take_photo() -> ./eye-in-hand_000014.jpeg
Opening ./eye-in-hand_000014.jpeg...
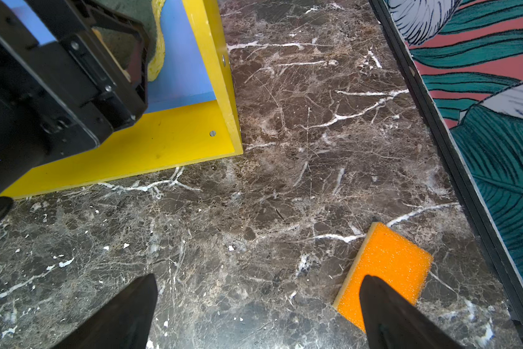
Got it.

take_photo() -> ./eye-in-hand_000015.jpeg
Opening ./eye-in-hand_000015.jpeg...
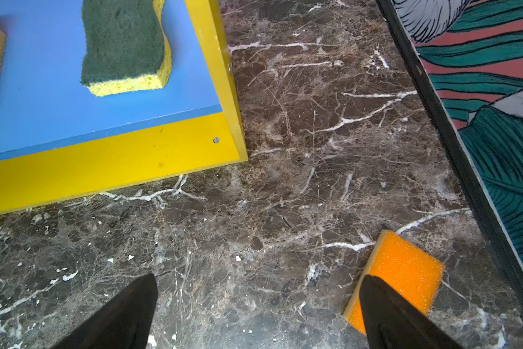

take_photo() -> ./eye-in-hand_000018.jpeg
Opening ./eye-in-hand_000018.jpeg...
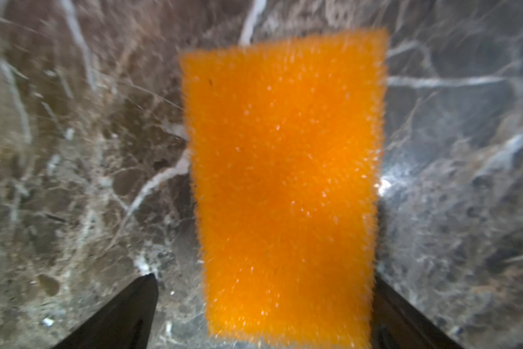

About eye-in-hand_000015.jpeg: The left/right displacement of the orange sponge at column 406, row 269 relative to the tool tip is 0.179 m right.
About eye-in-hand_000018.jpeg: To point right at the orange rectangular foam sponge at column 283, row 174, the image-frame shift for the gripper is up.
